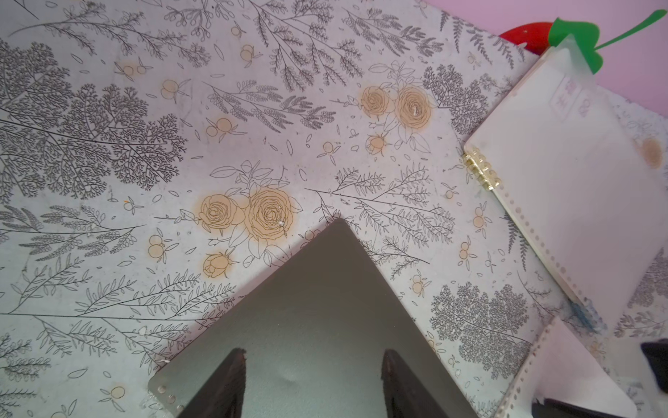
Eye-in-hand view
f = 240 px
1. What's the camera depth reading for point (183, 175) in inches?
Approximately 7.5 in.
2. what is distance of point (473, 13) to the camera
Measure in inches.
I'd say 11.4 in.
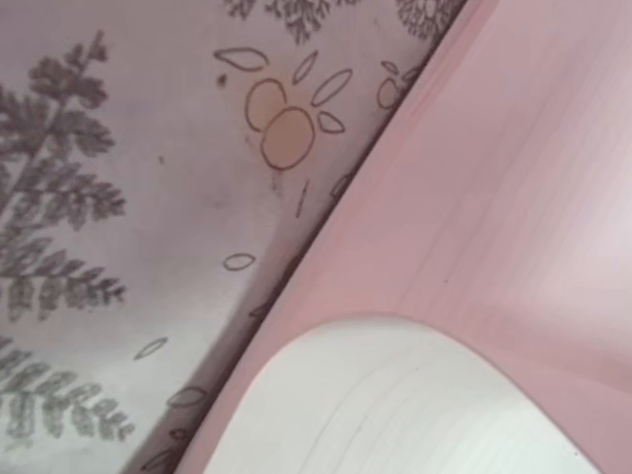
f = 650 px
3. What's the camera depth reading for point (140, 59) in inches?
Approximately 3.2 in.
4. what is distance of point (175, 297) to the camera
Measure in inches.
I'd say 3.8 in.
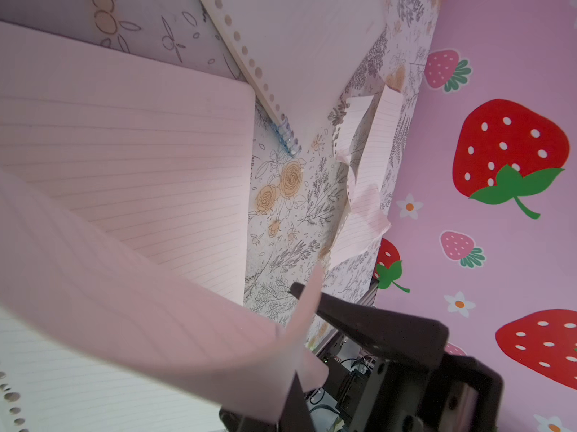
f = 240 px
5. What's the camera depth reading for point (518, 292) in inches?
Approximately 19.7 in.
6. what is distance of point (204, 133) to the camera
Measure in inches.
I'd say 6.5 in.
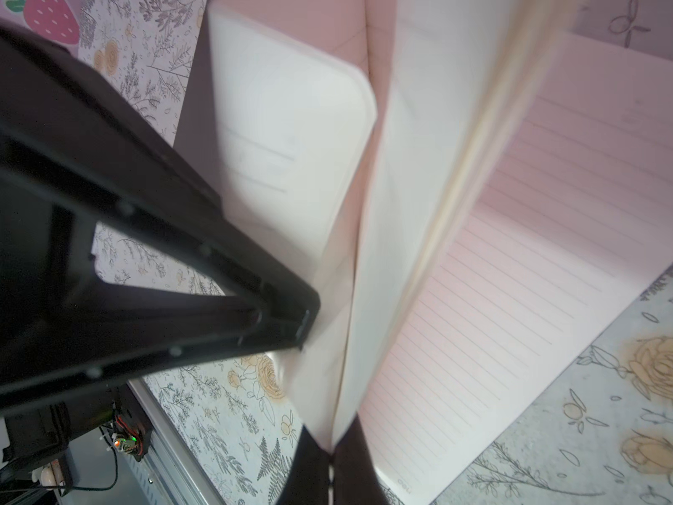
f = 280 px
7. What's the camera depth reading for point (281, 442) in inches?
Approximately 10.4 in.
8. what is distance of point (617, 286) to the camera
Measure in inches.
I'd say 5.3 in.
